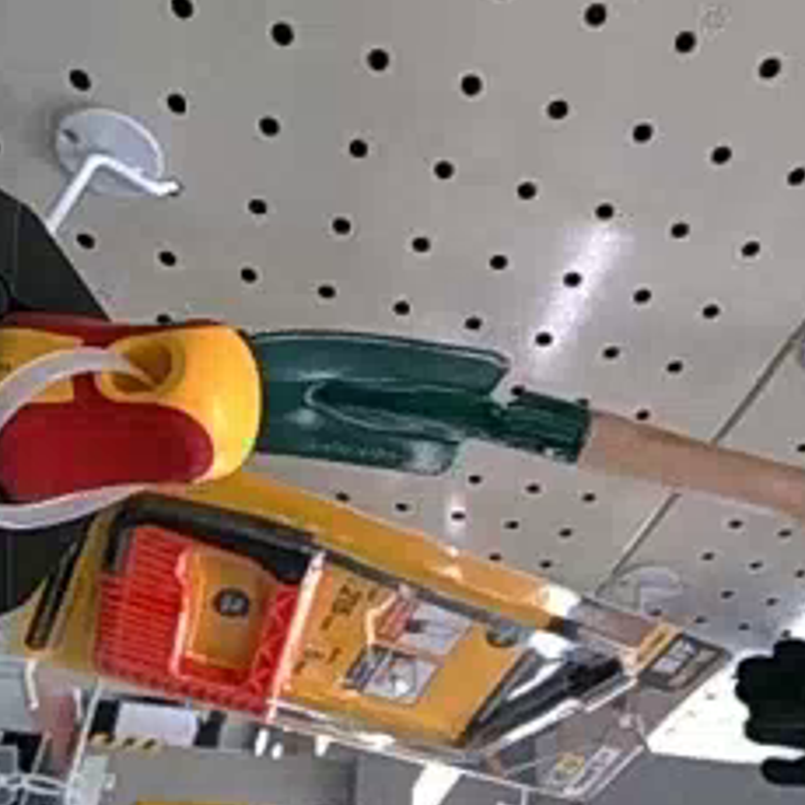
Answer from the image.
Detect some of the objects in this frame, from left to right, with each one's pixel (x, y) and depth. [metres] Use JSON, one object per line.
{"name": "white pegboard hook", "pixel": [99, 148], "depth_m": 0.240}
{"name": "yellow packaged tool", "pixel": [246, 593], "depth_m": 0.295}
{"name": "white pegboard hook", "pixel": [649, 589], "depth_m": 0.421}

